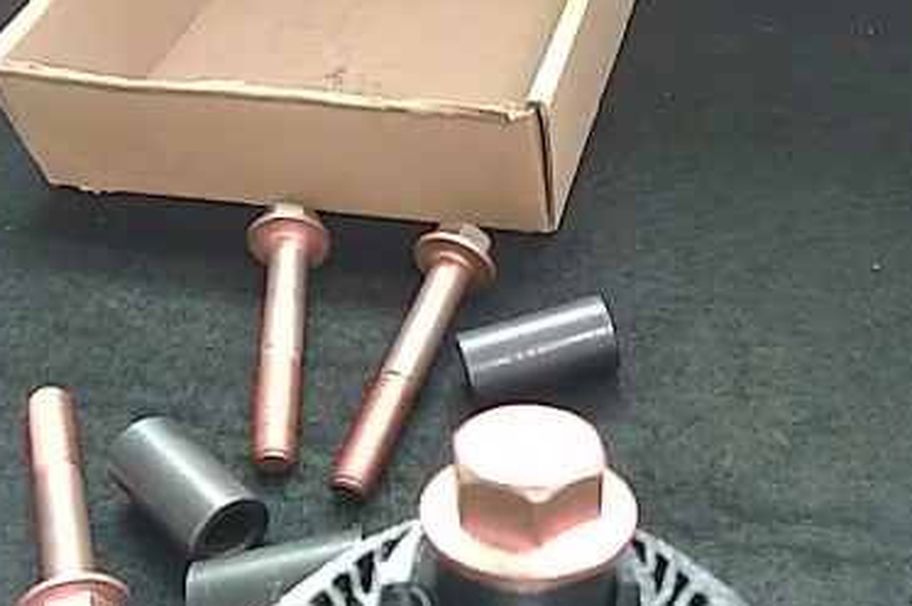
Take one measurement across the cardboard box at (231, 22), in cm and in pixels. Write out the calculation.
True size ≈ 18.0 cm
Edge pixels: (11, 21), (627, 25)
Size in the image = √((627 - 11)² + (25 - 21)²) = 616 px
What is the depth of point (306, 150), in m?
0.289
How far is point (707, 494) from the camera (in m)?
0.244
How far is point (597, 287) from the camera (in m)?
0.291
